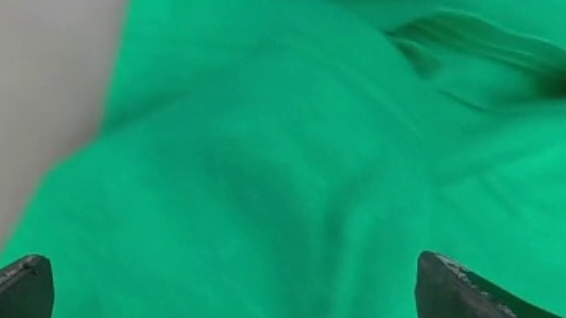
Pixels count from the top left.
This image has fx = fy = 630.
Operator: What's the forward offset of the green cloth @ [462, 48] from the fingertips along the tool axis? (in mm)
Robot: 99 mm
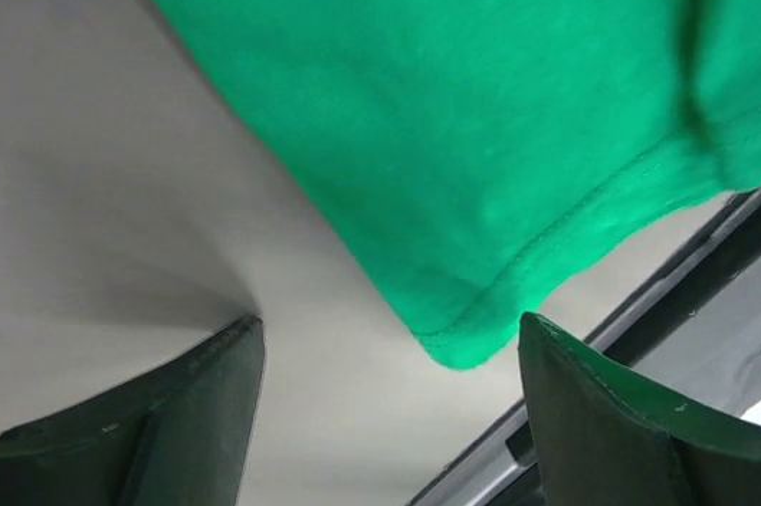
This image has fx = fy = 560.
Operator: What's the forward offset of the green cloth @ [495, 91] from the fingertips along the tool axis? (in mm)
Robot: 21 mm
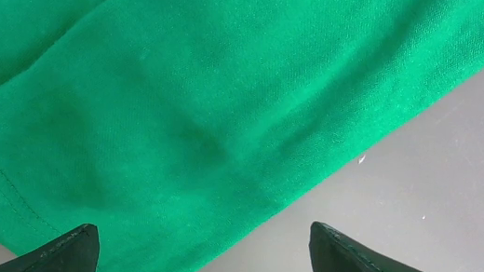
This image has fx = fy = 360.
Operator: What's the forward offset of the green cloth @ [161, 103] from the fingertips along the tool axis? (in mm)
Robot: 38 mm
